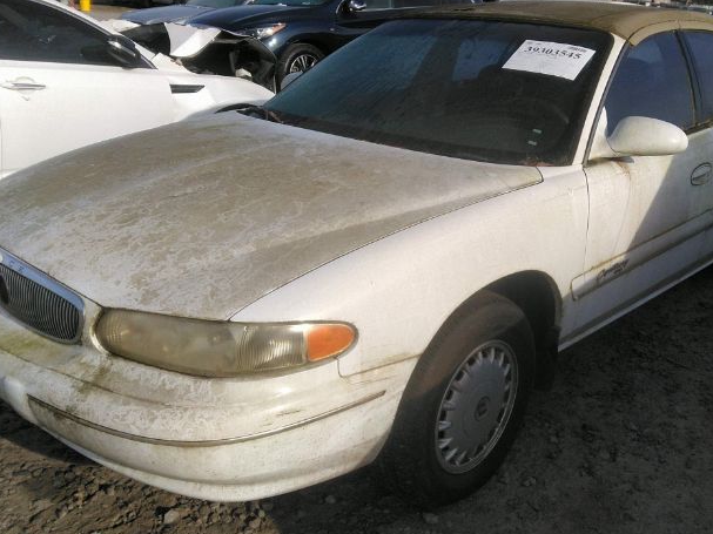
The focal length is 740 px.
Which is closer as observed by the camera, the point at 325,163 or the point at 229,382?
the point at 229,382

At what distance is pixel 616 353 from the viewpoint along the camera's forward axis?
137 inches

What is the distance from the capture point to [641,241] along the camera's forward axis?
294 centimetres

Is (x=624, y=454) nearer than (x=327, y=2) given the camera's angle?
Yes

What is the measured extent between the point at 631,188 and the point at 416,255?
3.85ft

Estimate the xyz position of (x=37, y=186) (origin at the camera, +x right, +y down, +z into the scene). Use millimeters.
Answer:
(-1100, -280, 2607)

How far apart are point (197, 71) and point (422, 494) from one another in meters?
4.23

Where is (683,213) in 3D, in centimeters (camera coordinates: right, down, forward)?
(142, -24, 315)

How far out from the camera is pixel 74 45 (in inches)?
182

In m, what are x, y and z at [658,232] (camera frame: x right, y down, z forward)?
(1.26, -0.14, 3.03)

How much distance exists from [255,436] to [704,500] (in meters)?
1.63

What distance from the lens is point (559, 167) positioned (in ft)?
8.38

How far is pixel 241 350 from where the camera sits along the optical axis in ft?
6.02

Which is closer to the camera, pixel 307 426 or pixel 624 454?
pixel 307 426

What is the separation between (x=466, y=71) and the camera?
119 inches

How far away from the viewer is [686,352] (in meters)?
3.51

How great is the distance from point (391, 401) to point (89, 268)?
90 centimetres

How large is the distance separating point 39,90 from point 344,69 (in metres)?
1.99

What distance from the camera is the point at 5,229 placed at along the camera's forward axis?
7.73 ft

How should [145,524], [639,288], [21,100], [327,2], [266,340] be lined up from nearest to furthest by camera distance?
[266,340] < [145,524] < [639,288] < [21,100] < [327,2]

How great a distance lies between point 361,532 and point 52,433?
37.8 inches

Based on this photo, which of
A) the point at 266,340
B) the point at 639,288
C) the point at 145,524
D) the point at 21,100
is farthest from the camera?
the point at 21,100

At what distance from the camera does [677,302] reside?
4.08 m
